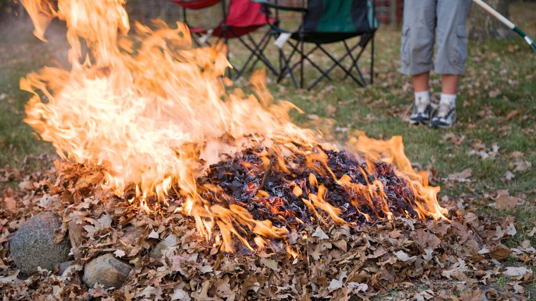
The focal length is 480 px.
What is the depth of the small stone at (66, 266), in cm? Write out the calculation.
Edge pixels: (59, 275), (73, 260)
Real size ≈ 12.2 cm
Size in the image = √((73 − 59)² + (275 − 260)²) = 21 px
Distance from the camera = focal length × real size ÷ size in the image = 480 × 12.2 ÷ 21 = 278.9 cm
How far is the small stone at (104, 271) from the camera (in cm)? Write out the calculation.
Edge pixels: (84, 268), (132, 268)
Real size ≈ 26.4 cm
Size in the image = 132 − 84 = 48 px
Distance from the camera = focal length × real size ÷ size in the image = 480 × 26.4 ÷ 48 = 264.0 cm
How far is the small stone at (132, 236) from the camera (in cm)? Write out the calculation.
Edge pixels: (139, 227), (132, 245)
Real size ≈ 11.2 cm
Size in the image = √((139 − 132)² + (245 − 227)²) = 19 px
Distance from the camera = focal length × real size ÷ size in the image = 480 × 11.2 ÷ 19 = 282.9 cm
